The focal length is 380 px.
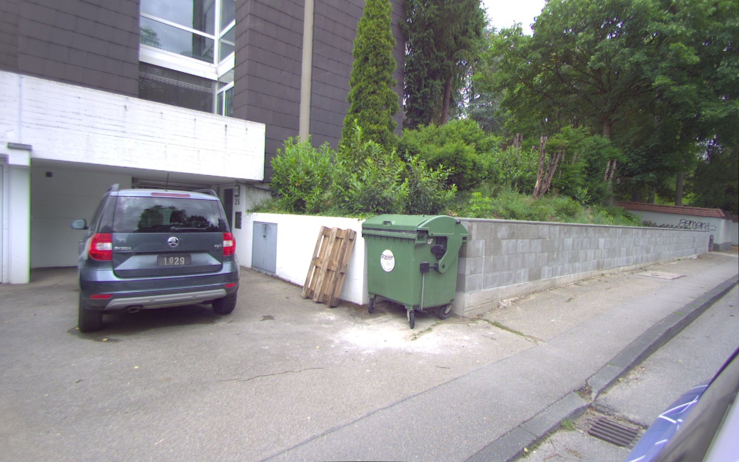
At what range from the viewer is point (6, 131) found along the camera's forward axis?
6.30 metres

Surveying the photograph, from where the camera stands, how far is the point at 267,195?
9914 mm

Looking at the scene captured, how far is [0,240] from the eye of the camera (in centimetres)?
674

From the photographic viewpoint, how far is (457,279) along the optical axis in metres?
5.49

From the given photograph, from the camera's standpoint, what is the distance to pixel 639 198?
24272 millimetres

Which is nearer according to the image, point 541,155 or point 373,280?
point 373,280

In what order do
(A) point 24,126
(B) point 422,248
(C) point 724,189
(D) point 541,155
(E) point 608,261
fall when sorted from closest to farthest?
(B) point 422,248
(A) point 24,126
(E) point 608,261
(D) point 541,155
(C) point 724,189

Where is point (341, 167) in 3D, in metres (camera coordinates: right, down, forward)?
(-0.41, -1.02, 6.88)

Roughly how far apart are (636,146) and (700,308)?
15451mm

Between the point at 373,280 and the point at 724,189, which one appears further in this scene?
the point at 724,189

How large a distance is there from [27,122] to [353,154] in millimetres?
5566

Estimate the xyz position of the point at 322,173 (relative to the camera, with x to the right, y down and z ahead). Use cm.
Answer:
(-94, -116, 862)

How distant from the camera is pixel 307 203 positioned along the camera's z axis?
836cm

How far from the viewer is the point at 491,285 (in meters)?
6.02

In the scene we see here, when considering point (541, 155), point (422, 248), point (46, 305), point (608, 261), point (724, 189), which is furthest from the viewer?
point (724, 189)

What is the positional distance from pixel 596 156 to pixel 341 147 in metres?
12.8

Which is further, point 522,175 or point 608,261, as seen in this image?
point 522,175

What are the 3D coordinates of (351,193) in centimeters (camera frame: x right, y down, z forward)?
(-21, -54, 636)

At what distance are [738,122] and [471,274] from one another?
18304 millimetres

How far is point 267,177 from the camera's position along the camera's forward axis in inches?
385

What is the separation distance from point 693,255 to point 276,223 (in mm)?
17872

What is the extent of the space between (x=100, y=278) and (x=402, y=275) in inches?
137

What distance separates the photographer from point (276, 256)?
8261 millimetres
